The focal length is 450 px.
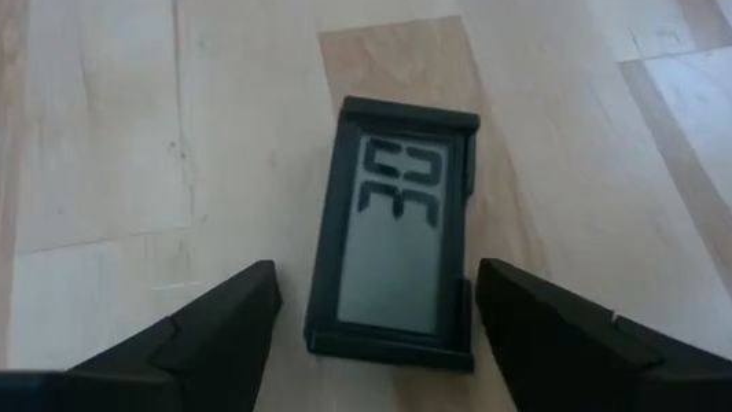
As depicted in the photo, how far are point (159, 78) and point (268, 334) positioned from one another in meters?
0.079

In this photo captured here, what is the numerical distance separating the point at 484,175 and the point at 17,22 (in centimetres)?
14.3

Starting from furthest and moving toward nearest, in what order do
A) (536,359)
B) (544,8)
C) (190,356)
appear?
(544,8), (536,359), (190,356)

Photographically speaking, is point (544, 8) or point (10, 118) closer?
point (10, 118)

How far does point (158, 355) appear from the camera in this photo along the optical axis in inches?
2.34

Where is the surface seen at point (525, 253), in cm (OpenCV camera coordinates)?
(4.1, 1.2, 11.9)

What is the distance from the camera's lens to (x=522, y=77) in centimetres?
13.5

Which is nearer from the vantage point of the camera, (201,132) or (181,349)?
(181,349)

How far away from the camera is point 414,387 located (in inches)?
4.14

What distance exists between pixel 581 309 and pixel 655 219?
0.214ft

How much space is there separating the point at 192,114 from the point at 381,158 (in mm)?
56

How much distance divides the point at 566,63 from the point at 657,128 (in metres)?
0.032

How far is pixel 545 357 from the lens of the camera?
0.261 feet

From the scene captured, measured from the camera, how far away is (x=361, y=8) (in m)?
0.136

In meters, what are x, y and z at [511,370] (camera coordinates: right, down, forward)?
(0.029, 0.033, 0.092)

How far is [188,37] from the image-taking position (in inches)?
5.03

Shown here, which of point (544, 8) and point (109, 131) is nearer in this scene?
point (109, 131)

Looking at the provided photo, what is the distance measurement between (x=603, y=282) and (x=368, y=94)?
8.1 centimetres

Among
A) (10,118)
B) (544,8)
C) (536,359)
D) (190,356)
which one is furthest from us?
(544,8)

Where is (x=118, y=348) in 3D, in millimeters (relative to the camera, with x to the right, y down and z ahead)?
(-35, 20, 61)

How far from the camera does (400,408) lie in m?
0.104

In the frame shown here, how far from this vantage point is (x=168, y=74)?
0.124 meters

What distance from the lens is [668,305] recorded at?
0.119 m
